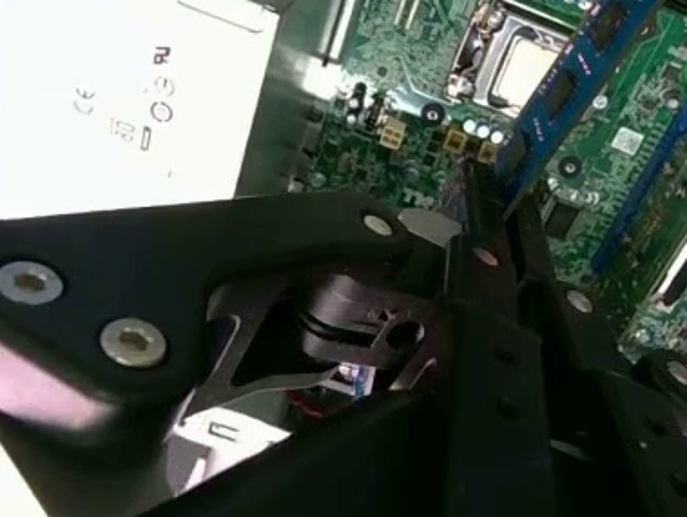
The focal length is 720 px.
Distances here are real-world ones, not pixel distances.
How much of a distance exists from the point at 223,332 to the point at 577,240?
1.026 feet

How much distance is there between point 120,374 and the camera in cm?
7.1

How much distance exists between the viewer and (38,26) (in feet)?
0.70

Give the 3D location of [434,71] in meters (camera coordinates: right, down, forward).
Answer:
(0.044, -0.090, 0.343)

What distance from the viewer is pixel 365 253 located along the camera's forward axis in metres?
0.11

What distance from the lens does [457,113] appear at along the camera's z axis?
13.80 inches

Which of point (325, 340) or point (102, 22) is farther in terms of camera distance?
point (102, 22)

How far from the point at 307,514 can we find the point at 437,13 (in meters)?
0.30

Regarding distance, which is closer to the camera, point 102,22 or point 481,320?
point 481,320

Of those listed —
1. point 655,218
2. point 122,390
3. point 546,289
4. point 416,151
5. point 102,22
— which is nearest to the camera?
point 122,390

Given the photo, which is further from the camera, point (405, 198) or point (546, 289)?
point (405, 198)

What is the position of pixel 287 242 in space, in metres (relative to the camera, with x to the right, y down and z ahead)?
(-0.007, -0.002, 0.099)

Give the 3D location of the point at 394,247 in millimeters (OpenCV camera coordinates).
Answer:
(8, -2, 114)

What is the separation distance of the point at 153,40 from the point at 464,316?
0.490 ft

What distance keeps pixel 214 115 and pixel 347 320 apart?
0.410 ft

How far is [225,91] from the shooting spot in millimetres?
214

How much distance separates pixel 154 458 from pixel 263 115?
0.557 ft

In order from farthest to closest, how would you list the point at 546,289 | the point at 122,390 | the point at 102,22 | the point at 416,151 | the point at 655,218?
1. the point at 416,151
2. the point at 655,218
3. the point at 102,22
4. the point at 546,289
5. the point at 122,390

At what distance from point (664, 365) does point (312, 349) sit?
0.06 m

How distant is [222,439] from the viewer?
269 mm

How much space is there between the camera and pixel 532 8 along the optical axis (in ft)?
1.03

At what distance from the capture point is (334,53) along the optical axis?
34.9 cm

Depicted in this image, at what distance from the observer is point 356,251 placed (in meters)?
0.10
